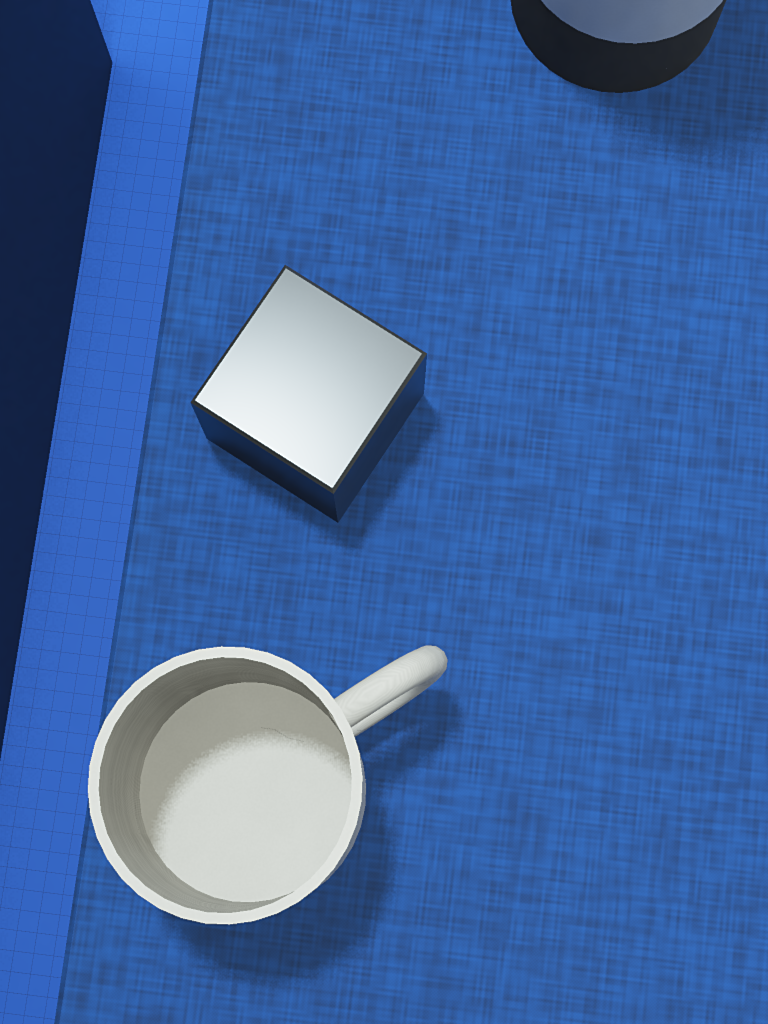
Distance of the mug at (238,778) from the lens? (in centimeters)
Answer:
57.7cm.
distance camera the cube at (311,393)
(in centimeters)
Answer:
54.9cm.
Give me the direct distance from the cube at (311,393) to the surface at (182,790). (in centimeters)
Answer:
13.9cm.
